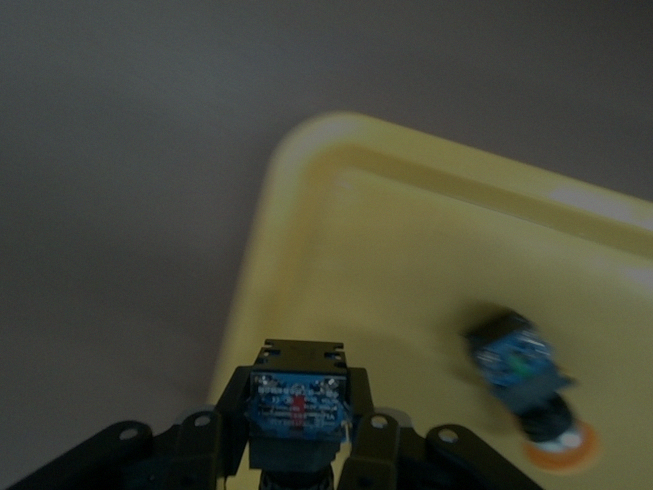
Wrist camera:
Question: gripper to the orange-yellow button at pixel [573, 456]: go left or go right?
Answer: Right

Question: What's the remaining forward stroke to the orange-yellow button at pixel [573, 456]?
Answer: 0.040 meters

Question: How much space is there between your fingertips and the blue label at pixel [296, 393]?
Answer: 0.037 meters

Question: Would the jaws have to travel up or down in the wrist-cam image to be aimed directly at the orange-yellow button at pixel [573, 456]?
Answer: Down

